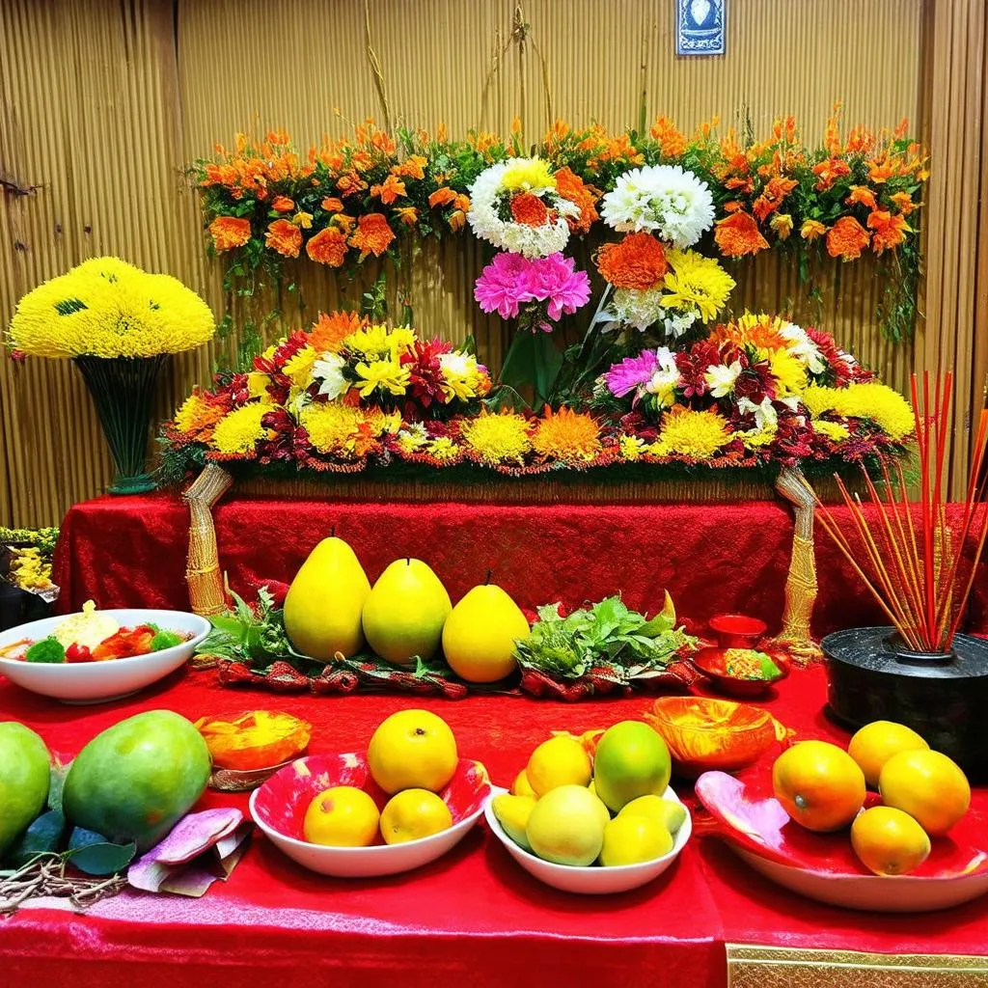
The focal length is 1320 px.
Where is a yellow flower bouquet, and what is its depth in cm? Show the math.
Location: (114, 343)
Edges: (86, 260), (153, 484)
Size in pixels = √((153 - 86)² + (484 - 260)²) = 234 px
Physical size ≈ 32.1 cm
Distance = focal length · physical size / size in pixels = 1320 · 32.1 / 234 = 181.1 cm
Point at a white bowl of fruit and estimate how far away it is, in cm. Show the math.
Location: (374, 801)
Edges: (261, 829), (485, 774)
Size in pixels = √((485 - 261)² + (829 - 774)²) = 231 px
Physical size ≈ 20.8 cm
Distance = focal length · physical size / size in pixels = 1320 · 20.8 / 231 = 118.9 cm
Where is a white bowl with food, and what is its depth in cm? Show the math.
Location: (592, 871)
Edges: (507, 852), (670, 864)
Size in pixels = √((670 - 507)² + (864 - 852)²) = 163 px
Physical size ≈ 13.7 cm
Distance = focal length · physical size / size in pixels = 1320 · 13.7 / 163 = 110.9 cm
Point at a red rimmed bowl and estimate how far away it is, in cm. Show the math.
Location: (355, 772)
Edges: (250, 811), (478, 817)
Size in pixels = √((478 - 250)² + (817 - 811)²) = 228 px
Physical size ≈ 20.7 cm
Distance = focal length · physical size / size in pixels = 1320 · 20.7 / 228 = 119.8 cm
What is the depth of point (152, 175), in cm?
198.4
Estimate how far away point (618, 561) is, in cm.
170.0
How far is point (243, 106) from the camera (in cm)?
198.3
